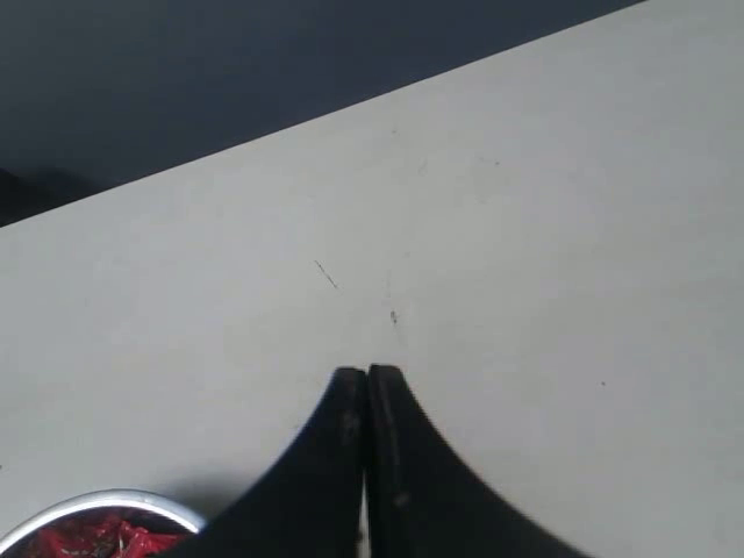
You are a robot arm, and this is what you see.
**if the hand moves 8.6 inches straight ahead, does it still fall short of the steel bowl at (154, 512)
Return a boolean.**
False

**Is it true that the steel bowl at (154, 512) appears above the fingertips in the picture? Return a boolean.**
False.

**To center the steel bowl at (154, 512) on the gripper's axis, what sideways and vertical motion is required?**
It's 10.6 centimetres to the left and 14.9 centimetres down in the gripper's frame.

